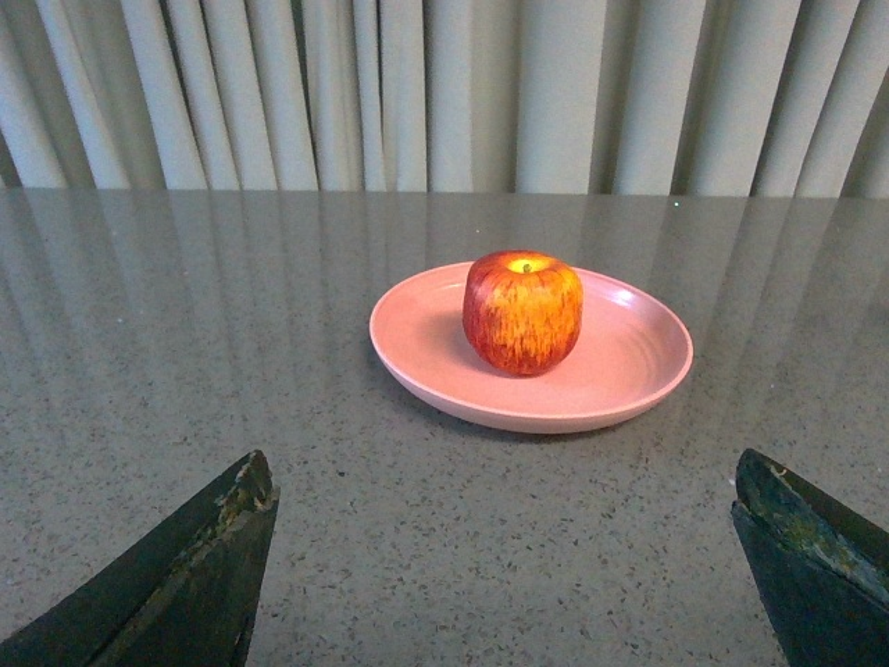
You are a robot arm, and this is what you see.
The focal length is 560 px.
Q1. How far would the fingers have to move in a straight line to touch the apple? Report lengths in cm. Answer in a sentence.
A1. Right now, the apple is 20.1 cm from the gripper tips.

Q2. From the jaws, how far left or right is the plate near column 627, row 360? Report lengths in cm. Answer in a sentence.
A2. Seen from the wrist camera, the plate is offset from the fingertips by 10.6 cm right.

Q3. Is the plate beyond where the jaws end up after a 42 cm advance along their pointing direction? Write 1 for yes and 0 for no.
A3. 0

